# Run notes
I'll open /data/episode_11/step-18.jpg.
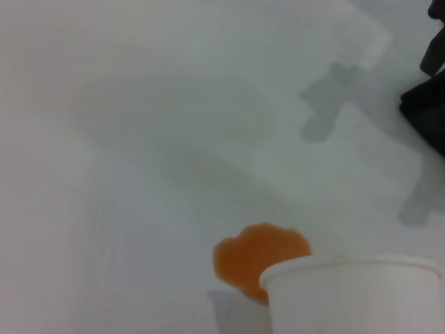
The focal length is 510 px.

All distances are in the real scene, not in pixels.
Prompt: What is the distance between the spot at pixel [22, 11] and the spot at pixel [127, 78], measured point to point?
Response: 0.069 m

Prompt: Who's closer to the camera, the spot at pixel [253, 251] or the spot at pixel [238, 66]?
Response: the spot at pixel [253, 251]

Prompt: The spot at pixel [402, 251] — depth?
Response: 0.263 m

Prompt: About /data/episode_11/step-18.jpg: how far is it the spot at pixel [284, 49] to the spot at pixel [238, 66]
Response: 0.038 m

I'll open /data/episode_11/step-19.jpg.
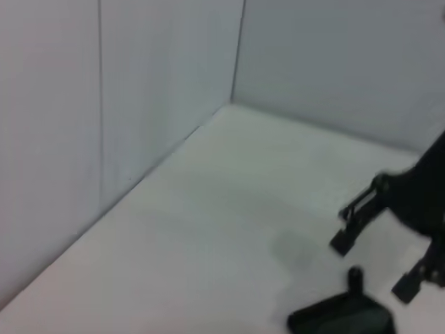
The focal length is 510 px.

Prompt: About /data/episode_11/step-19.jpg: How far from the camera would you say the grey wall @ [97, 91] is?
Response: 0.531 m

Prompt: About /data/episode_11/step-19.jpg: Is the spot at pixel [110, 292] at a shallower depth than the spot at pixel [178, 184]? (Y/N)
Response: Y

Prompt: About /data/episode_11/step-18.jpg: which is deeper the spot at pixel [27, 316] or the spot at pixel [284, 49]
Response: the spot at pixel [284, 49]

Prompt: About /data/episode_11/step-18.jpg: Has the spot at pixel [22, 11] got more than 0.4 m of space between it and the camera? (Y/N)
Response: N

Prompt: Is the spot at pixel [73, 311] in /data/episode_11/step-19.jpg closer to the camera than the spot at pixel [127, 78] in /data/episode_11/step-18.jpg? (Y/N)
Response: N

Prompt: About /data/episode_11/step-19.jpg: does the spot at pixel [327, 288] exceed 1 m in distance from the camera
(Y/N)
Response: N

